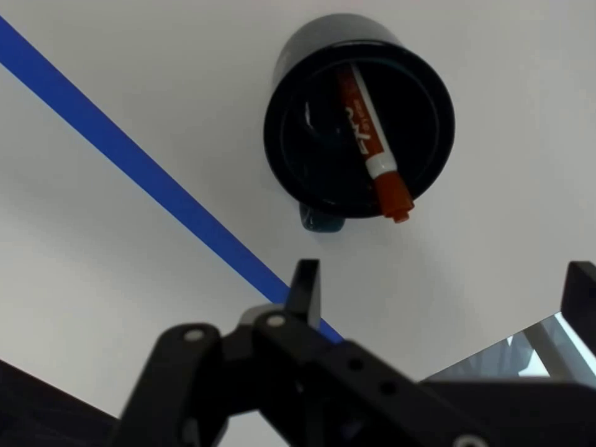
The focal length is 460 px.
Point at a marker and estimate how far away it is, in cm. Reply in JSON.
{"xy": [364, 127], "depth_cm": 26.0}
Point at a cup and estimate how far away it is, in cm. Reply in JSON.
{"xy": [339, 30], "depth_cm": 24.0}
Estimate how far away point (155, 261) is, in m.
0.38
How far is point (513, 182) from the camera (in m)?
0.38
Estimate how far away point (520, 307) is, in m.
0.47
